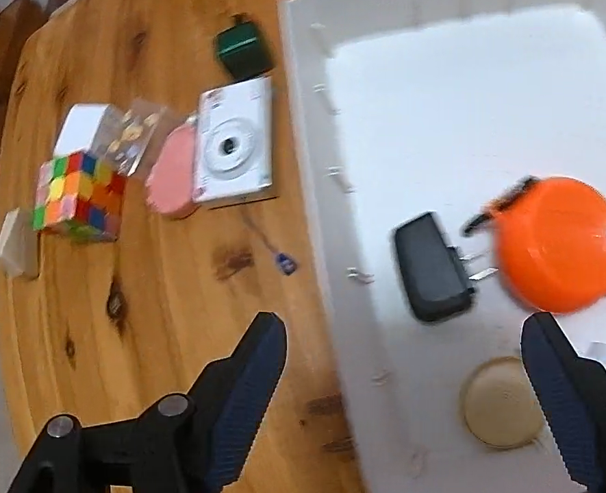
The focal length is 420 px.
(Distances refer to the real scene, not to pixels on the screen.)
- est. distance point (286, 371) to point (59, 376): 22 centimeters.
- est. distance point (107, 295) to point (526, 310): 31 centimeters.
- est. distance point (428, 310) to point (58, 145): 34 centimeters.
